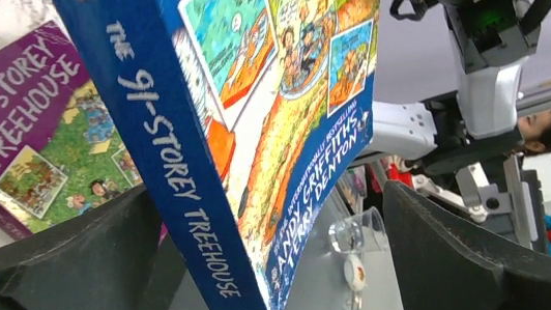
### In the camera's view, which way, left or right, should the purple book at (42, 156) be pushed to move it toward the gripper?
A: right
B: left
A

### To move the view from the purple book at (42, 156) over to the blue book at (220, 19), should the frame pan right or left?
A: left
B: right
B

